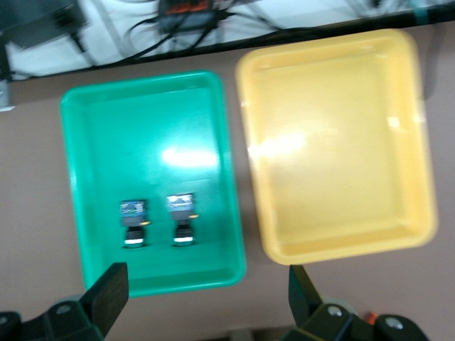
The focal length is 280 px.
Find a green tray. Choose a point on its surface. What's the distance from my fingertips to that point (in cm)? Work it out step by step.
Where the fingertips would meet: pixel (211, 271), depth ≈ 16.4 cm
Green tray: pixel (147, 138), depth ≈ 44.7 cm
Ahead = object depth - fingertip depth = 44.7 - 16.4 = 28.3 cm
Right of the fingertips ≈ -12.2 cm
Down from the fingertips ≈ -11.3 cm
Total distance = sqrt(ahead^2 + right^2 + down^2) = sqrt(28.3^2 + (-12.2)^2 + (-11.3)^2) = 32.8 cm
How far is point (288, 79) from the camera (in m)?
0.441
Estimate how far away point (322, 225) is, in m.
0.447
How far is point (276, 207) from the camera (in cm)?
44.6
